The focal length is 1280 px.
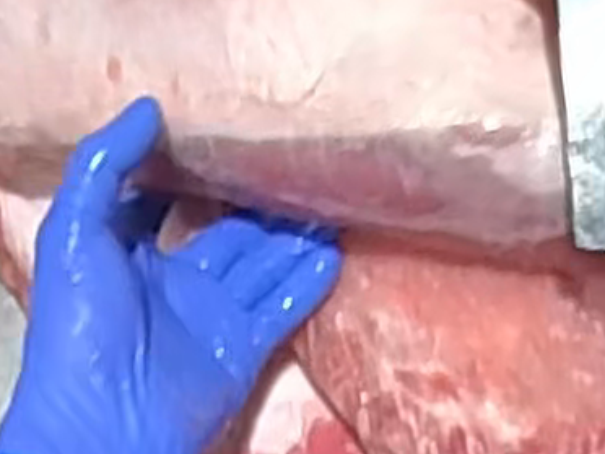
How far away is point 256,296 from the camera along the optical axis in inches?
19.63

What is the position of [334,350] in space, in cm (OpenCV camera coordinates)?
(1.2, 4.8, 50.7)

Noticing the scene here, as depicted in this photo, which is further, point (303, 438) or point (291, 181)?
point (303, 438)

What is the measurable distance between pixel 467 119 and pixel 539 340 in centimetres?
9.6

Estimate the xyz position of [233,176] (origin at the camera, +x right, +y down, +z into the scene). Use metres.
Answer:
(-0.025, -0.019, 0.470)

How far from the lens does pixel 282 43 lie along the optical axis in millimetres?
449

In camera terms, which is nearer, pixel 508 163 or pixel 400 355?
pixel 508 163

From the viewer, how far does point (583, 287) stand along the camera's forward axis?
18.25 inches

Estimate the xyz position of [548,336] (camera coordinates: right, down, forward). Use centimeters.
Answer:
(9.0, 4.0, 47.9)

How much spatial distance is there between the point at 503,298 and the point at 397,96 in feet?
0.320

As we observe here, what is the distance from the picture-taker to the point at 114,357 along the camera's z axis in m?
0.427

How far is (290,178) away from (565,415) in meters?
0.132

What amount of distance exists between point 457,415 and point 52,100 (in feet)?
0.645

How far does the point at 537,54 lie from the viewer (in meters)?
0.436

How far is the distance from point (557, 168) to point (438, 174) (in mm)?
39

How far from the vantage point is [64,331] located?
16.83 inches

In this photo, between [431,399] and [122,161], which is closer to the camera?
[122,161]

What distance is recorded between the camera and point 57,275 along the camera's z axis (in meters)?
0.437

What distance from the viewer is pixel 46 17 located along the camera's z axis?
19.47 inches

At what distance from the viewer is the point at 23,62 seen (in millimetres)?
502

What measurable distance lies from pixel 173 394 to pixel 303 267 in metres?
0.091
